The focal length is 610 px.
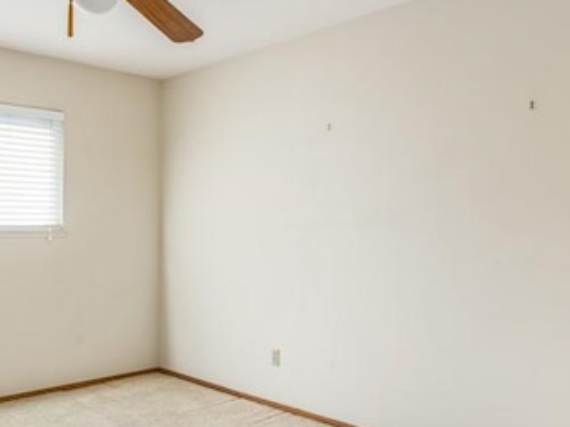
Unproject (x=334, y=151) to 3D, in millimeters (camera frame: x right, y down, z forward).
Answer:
(305, -380, 3791)

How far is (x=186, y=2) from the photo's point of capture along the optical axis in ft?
11.1

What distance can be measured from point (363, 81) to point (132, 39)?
60.4 inches

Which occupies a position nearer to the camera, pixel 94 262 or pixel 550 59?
pixel 550 59

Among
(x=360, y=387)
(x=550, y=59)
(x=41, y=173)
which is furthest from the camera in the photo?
(x=41, y=173)

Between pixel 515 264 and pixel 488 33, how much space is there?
1139 mm

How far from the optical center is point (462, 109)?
3123mm

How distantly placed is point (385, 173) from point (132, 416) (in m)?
2.19

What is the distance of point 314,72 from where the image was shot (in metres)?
3.93

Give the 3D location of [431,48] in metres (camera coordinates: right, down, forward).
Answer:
(0.78, -0.87, 3.28)

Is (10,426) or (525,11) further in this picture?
(10,426)

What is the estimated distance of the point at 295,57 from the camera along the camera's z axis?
160 inches

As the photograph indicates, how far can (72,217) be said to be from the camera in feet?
15.2

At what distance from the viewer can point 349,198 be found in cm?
370

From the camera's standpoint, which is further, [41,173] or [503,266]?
[41,173]

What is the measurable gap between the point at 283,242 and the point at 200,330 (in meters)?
1.16

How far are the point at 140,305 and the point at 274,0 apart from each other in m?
2.76

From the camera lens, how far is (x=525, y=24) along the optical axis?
9.54 feet

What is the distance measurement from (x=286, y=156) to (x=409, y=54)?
1104 millimetres

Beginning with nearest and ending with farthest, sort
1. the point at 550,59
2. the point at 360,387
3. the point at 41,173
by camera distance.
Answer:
the point at 550,59 → the point at 360,387 → the point at 41,173

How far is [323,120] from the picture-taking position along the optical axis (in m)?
3.87

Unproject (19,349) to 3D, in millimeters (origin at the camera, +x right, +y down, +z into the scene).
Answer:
(-1871, 959, 4316)

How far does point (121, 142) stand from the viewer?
4937 mm
